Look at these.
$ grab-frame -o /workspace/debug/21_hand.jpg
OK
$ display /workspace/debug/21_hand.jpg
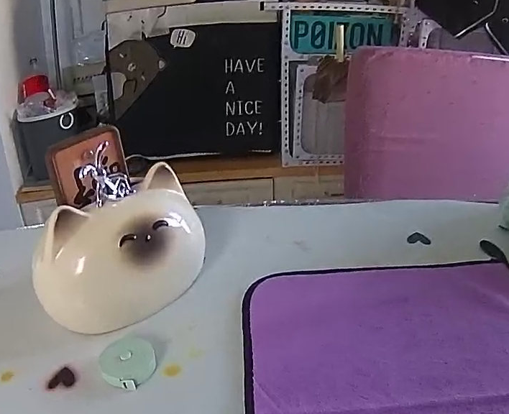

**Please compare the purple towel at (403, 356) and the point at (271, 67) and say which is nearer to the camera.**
the purple towel at (403, 356)

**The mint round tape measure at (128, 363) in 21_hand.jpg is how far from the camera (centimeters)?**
about 43.0 cm

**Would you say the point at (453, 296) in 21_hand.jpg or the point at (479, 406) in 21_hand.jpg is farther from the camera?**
the point at (453, 296) in 21_hand.jpg

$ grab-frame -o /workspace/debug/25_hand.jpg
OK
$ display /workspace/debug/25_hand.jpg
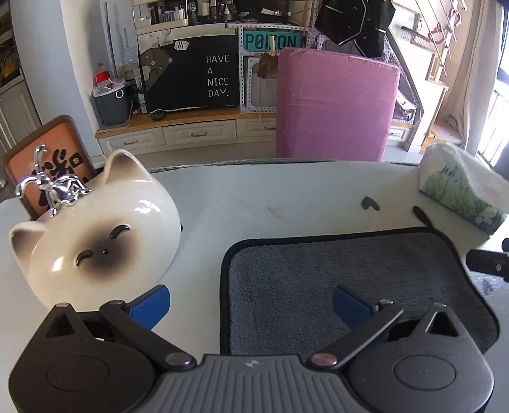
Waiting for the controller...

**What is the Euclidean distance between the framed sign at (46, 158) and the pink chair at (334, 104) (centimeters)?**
about 135.6 cm

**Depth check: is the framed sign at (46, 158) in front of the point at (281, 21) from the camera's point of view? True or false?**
true

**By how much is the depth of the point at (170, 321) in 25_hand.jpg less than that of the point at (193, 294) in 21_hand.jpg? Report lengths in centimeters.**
32.6 cm

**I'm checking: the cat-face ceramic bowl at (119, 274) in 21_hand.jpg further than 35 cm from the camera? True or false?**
true

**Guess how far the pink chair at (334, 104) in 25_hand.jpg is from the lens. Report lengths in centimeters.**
about 123.6 cm

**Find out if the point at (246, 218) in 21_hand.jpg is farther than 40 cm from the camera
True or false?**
true

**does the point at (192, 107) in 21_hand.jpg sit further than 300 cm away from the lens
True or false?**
false

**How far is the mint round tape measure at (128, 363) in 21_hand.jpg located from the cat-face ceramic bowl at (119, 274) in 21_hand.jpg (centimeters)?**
about 8.0 cm

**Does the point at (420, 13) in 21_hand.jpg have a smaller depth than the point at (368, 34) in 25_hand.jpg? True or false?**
false

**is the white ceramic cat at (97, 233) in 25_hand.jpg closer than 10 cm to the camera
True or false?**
false

